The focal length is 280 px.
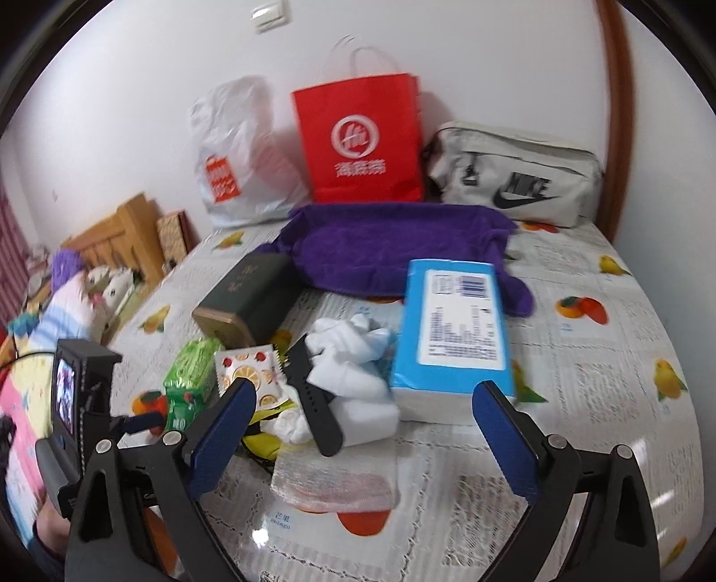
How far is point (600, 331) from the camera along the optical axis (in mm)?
243

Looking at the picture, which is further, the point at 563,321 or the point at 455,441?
the point at 563,321

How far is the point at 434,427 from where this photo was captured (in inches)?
8.16

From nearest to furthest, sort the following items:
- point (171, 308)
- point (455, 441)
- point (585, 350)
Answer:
point (455, 441) < point (585, 350) < point (171, 308)

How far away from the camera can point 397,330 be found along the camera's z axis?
0.30m

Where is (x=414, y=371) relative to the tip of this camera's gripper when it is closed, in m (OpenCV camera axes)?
(0.034, 0.011, 0.058)

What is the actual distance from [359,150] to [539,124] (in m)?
0.42

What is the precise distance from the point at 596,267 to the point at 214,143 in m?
0.73

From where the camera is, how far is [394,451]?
19.7 cm

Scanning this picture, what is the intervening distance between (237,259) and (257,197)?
5.62 inches

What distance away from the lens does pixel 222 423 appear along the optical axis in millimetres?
77

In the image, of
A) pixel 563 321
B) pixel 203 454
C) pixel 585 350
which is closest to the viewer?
pixel 203 454

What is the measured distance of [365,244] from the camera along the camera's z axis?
1.415ft

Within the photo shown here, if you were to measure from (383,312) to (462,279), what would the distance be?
0.10 m

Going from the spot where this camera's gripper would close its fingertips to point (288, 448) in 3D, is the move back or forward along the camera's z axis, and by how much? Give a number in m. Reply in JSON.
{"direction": "forward", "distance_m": 0.047}

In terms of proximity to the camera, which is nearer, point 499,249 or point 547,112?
point 499,249

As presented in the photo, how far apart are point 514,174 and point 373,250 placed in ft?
0.98

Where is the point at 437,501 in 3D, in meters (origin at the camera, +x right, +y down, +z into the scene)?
(0.054, 0.146, 0.161)

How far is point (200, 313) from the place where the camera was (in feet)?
0.87

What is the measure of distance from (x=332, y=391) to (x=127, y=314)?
1.11 m

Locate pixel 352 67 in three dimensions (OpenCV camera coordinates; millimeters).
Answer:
(-25, -518, 439)

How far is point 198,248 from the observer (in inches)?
21.23

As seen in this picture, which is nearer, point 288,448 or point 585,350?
point 288,448

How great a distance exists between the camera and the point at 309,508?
0.497 ft

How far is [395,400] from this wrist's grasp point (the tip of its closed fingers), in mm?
74

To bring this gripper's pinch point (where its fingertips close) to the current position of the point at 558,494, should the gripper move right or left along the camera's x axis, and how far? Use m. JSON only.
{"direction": "right", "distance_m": 0.048}

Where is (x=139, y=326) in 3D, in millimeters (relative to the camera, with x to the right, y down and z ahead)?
(-386, 38, 358)
